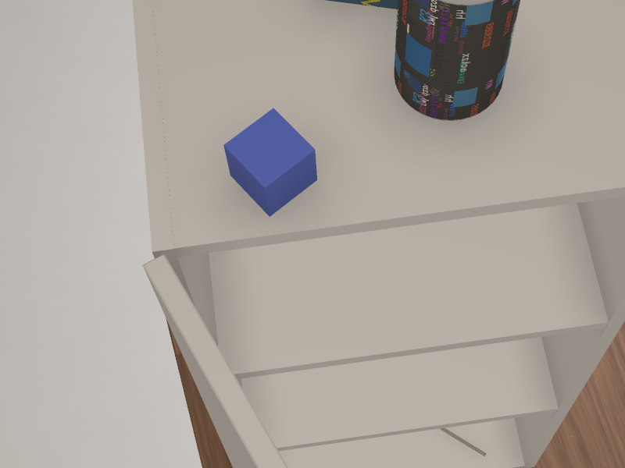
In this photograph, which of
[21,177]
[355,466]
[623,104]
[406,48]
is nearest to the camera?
[406,48]

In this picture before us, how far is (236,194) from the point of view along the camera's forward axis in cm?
65.0

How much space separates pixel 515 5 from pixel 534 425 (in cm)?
71.7

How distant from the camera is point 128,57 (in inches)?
90.63

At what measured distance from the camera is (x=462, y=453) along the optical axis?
130.4cm

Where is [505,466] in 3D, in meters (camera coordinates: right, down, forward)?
(0.225, 0.272, 1.296)

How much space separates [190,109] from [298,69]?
0.235 ft

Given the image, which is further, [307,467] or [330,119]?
[307,467]

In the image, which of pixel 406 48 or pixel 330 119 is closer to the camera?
pixel 406 48

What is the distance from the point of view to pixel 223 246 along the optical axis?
25.29 inches

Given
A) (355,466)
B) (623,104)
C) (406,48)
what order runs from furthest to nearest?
(355,466) > (623,104) > (406,48)

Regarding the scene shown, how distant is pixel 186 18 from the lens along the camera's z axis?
0.704 meters

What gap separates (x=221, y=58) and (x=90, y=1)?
5.807ft

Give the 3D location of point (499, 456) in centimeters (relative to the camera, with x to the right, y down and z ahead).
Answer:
(21.9, 26.1, 130.1)

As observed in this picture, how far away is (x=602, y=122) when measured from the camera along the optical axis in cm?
66.1

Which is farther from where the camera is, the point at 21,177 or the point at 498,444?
the point at 21,177

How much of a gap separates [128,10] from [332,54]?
1.750 meters

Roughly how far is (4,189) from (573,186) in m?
1.715

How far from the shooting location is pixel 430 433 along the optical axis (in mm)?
1316

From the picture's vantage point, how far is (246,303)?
0.878 m

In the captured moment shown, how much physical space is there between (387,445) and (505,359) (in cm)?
26.6

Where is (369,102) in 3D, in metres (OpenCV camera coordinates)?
(0.034, -0.080, 0.673)

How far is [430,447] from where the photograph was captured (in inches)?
51.53
